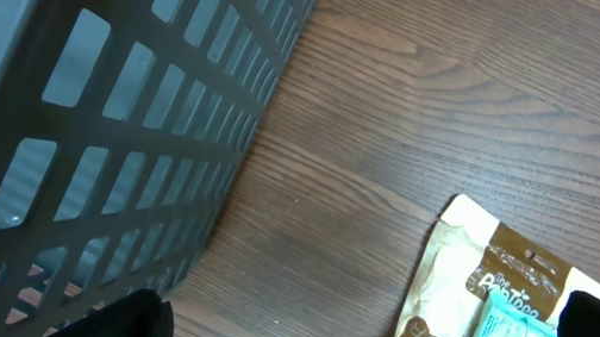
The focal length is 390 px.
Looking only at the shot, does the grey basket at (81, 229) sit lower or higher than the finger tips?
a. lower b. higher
b
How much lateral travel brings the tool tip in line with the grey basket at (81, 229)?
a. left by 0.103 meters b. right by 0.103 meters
a
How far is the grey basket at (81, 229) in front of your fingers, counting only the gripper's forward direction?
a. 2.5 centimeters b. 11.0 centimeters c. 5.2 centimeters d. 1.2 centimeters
c
